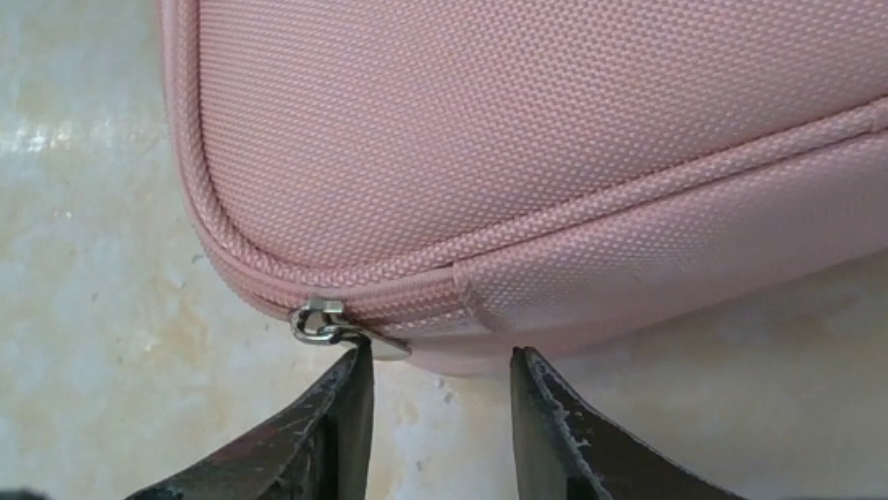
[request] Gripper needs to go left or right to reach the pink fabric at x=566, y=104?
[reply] From what I can see, right.
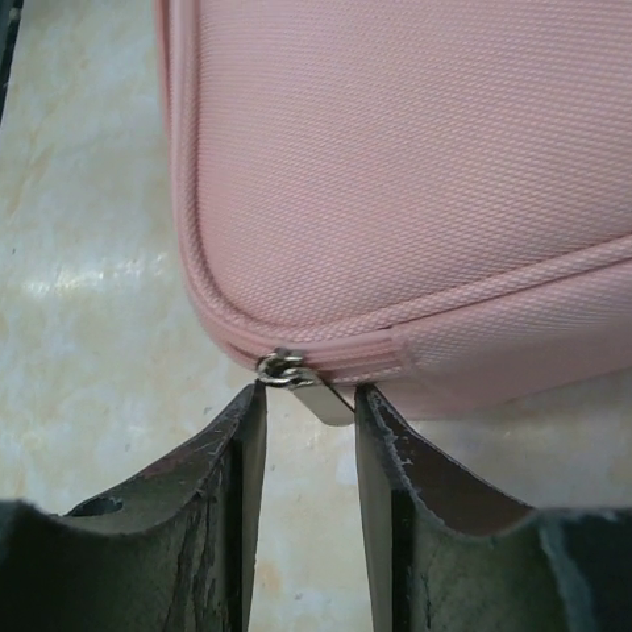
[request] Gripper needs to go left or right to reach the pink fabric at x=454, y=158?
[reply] From what I can see, right.
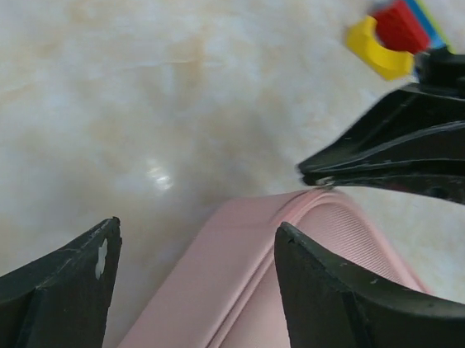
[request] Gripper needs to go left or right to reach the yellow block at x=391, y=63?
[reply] From what I can see, right.
